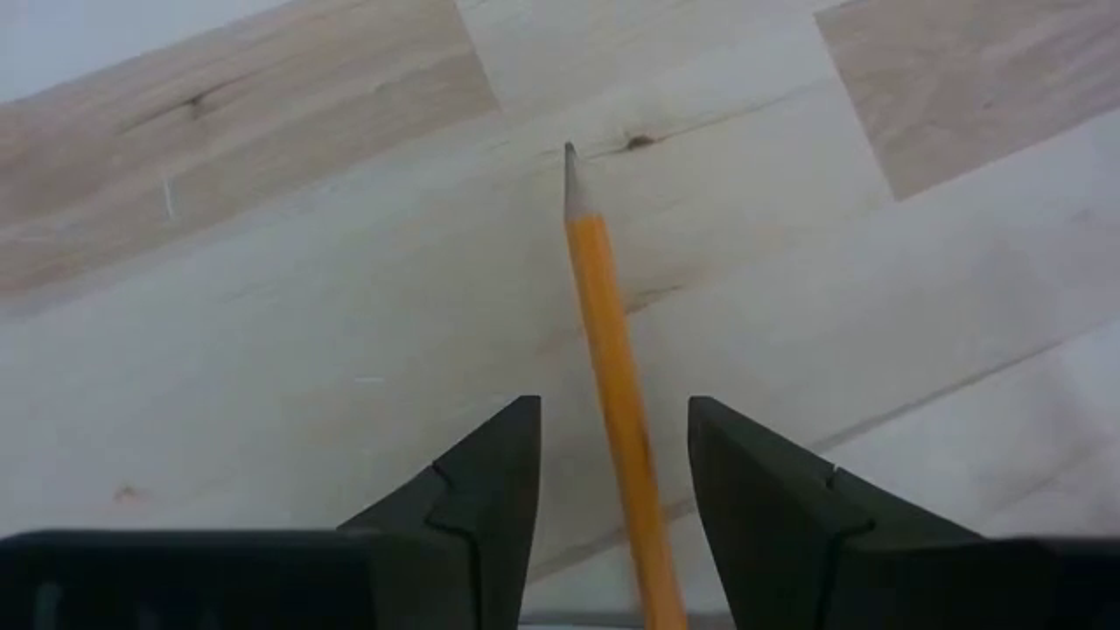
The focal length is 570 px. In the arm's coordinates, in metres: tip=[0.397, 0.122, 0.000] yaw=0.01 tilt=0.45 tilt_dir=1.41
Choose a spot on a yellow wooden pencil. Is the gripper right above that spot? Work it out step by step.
Yellow wooden pencil: at (599, 342)
Spot straight below the gripper: (611, 410)
Error right in the picture ≈ -0.002 m
Error up in the picture ≈ 0.014 m
Picture right, in the arm's axes = (cos(yaw), sin(yaw)) = (cos(0.01), sin(0.01)) = (1.000, 0.010)
Picture up, in the arm's axes = (-sin(yaw), cos(yaw)) = (-0.010, 1.000)
Move = error right × picture right + error up × picture up = -0.002 × (1.000, 0.010) + 0.014 × (-0.010, 1.000) = (-0.002, 0.014) m
New position = tip + move = (0.397, 0.122) + (-0.002, 0.014) = (0.395, 0.136) m
Length of the move = √((-0.002)² + 0.014²) = 0.014 m
Lined up (within 0.02 m)? 0.014 < 0.02, so yes
